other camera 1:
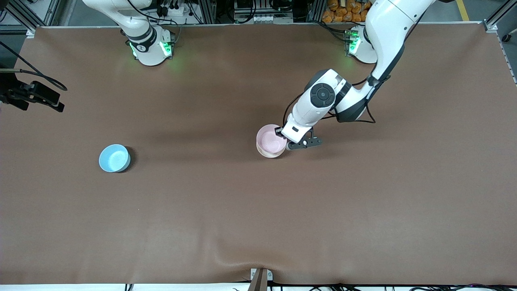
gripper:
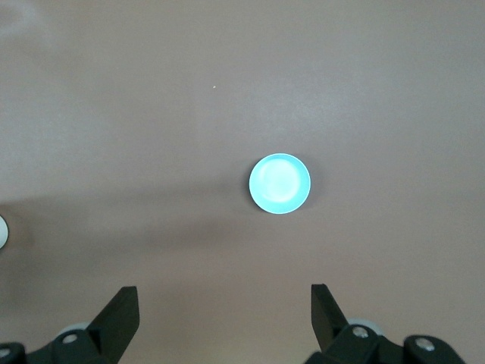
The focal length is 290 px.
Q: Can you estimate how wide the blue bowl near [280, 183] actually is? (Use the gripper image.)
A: ~12.3 centimetres
